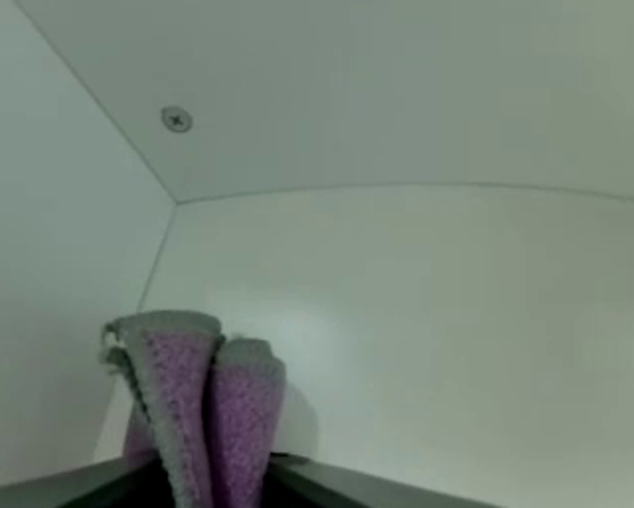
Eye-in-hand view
Input: Next, the distance between point (437, 283) and point (475, 143).
(a) 0.03 m (b) 0.07 m
Output: b
Input: How far back from the lens is point (245, 408)?
(a) 0.08 m (b) 0.04 m
Output: a
Input: I want to know how far point (392, 129) is from the camera.
(a) 0.09 m (b) 0.14 m
Output: b
Input: depth check: point (46, 396) beyond point (441, 155)?
(a) No (b) Yes
Output: a
